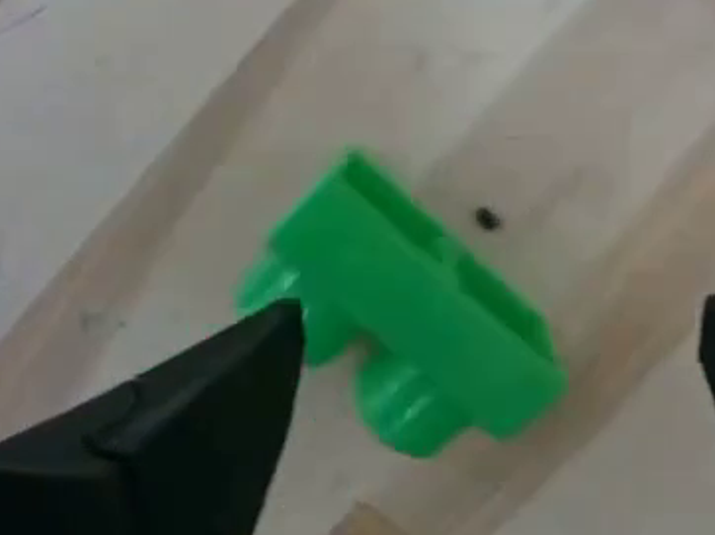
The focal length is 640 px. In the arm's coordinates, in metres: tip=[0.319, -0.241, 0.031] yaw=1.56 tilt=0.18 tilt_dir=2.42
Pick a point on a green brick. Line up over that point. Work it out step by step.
Green brick: pixel (401, 324)
Spot straight below the gripper: (497, 305)
Gap right in the picture ≈ -0.017 m
Gap up in the picture ≈ -0.002 m
Picture right, in the arm's axes = (cos(yaw), sin(yaw)) = (cos(1.56), sin(1.56)) = (0.011, 1.000)
Picture up, in the arm's axes = (-sin(yaw), cos(yaw)) = (-1.000, 0.011)
Move = gap right × picture right + gap up × picture up = -0.017 × (0.011, 1.000) + (-0.002) × (-1.000, 0.011) = (0.002, -0.017) m
Target = tip + move = (0.319, -0.241) + (0.002, -0.017) = (0.321, -0.258) m
Distance to move = √(0.002² + (-0.017)²) = 0.017 m
Lined up before moving (within 0.02 m)? 0.017 < 0.02, so yes
